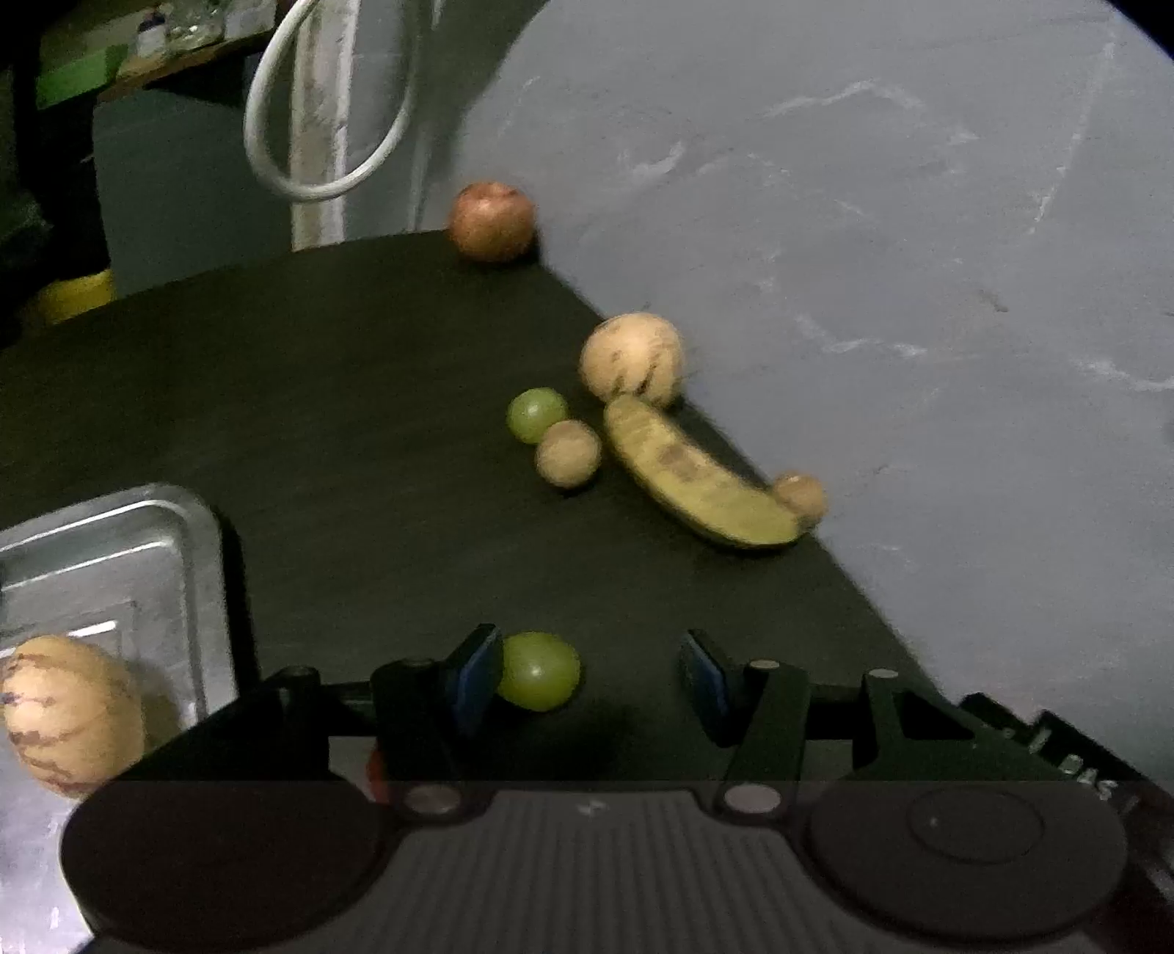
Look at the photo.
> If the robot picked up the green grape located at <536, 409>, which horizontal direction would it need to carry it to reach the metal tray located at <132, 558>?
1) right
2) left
2) left
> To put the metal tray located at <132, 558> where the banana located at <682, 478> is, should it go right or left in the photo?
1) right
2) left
1) right
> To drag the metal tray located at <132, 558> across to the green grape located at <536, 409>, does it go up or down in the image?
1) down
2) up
2) up
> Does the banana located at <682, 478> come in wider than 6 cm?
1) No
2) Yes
1) No
